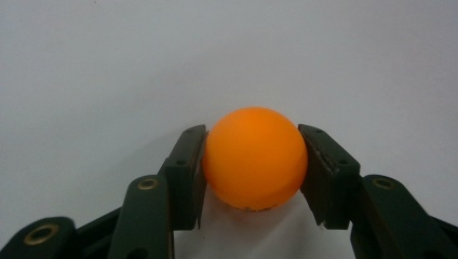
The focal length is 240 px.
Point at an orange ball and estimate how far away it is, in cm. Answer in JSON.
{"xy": [255, 154], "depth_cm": 6.7}
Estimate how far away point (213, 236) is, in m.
0.10
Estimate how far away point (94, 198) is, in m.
0.10
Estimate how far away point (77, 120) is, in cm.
12.2
